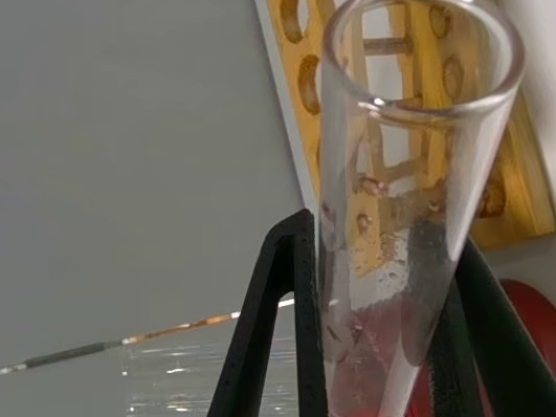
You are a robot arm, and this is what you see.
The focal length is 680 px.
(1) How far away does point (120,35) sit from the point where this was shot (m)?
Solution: 0.452 metres
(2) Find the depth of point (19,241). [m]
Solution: 0.403 metres
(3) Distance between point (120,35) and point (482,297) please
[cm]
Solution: 39.3 centimetres
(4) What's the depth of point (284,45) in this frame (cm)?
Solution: 27.0 centimetres
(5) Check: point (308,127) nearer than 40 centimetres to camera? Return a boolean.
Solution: true
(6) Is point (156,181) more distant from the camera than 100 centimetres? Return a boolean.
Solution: false
